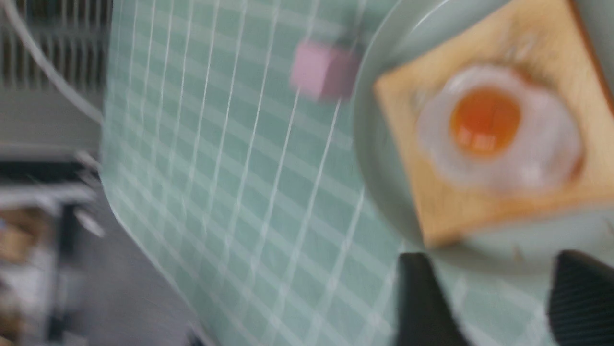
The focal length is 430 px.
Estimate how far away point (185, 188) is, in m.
0.522
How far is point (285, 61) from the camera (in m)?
0.359
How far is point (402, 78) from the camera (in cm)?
25.4
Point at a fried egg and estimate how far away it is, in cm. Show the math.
Location: (500, 141)
Endpoints: (419, 116), (581, 142)
Apparent span = √((581 - 419)² + (142 - 116)²) = 164 px
True span ≈ 8.2 cm
Distance = focal length × true span / apparent span = 430 × 8.2 / 164 = 21.5 cm
